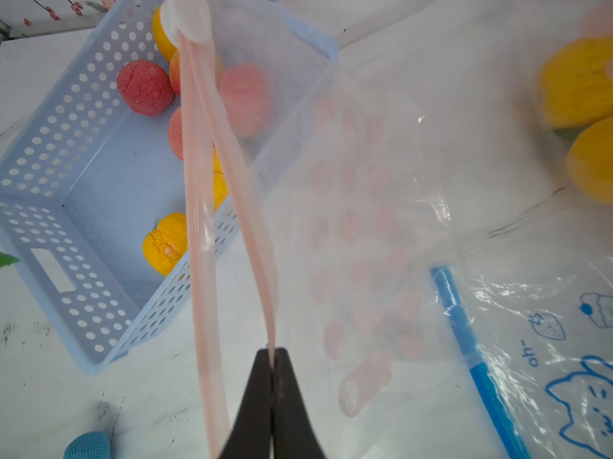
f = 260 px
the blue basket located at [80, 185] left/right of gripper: left
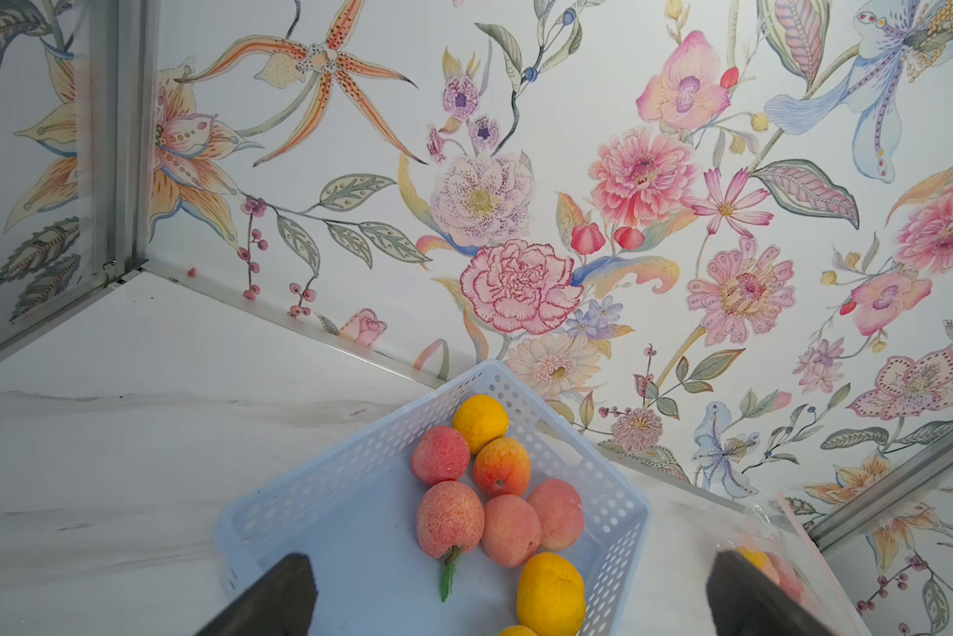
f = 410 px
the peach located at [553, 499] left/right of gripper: right
